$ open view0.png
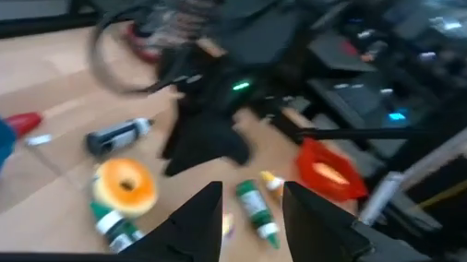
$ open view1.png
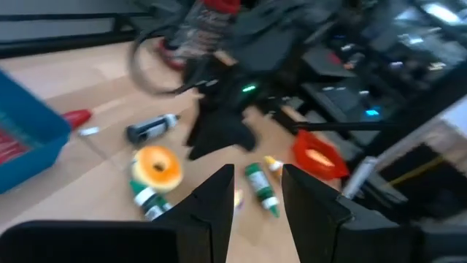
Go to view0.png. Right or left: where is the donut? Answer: Left
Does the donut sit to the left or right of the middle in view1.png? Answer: Left
